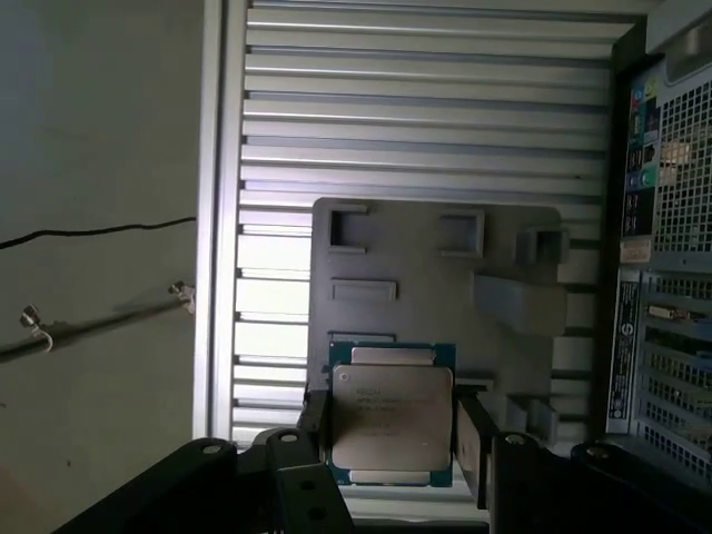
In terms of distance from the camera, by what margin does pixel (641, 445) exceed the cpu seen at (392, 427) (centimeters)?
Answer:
Pixel (641, 445) is farther from the camera than the cpu seen at (392, 427) by 20.3 cm.
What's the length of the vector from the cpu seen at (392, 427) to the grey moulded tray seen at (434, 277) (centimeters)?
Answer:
Straight-line distance, the cpu seen at (392, 427) to the grey moulded tray seen at (434, 277): 24.2 cm.
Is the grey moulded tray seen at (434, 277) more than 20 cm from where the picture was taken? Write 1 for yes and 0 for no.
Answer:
1
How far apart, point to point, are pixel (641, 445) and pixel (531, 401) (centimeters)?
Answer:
Measured in 3D, the distance from pixel (641, 445) to pixel (531, 401) is 9.0 cm.
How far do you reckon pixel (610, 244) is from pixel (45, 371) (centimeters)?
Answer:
Pixel (45, 371) lies at a distance from pixel (610, 244) of about 144.6 cm.
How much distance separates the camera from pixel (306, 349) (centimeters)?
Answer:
From the viewpoint of this photo, pixel (306, 349) is 39.8 cm away.
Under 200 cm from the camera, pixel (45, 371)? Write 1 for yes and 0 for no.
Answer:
1
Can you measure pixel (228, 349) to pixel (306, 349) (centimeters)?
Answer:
A straight line from pixel (228, 349) to pixel (306, 349) would be 7.1 cm long.
